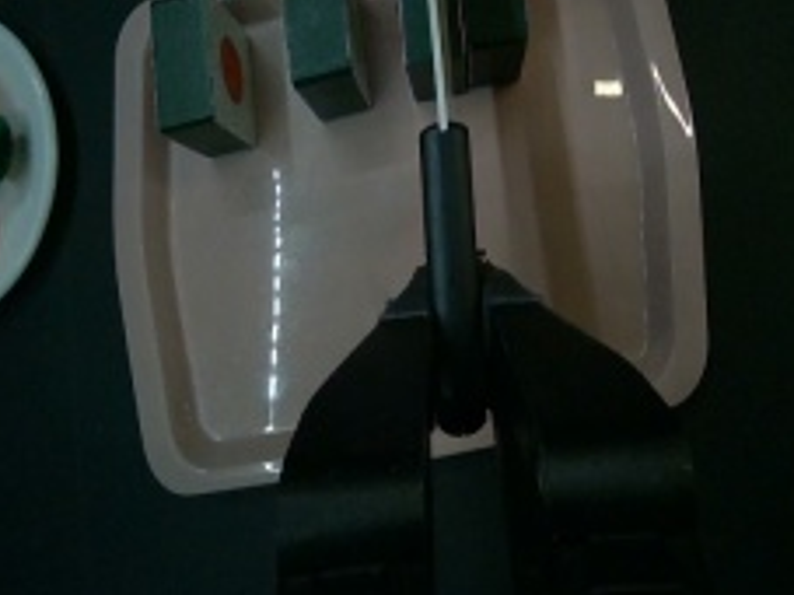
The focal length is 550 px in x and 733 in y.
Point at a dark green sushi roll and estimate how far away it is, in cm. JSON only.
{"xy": [337, 33], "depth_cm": 18.6}
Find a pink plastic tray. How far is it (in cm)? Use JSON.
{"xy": [589, 295], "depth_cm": 20.8}
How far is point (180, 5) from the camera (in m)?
0.190
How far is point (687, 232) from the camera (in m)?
0.199
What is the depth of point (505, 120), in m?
0.212
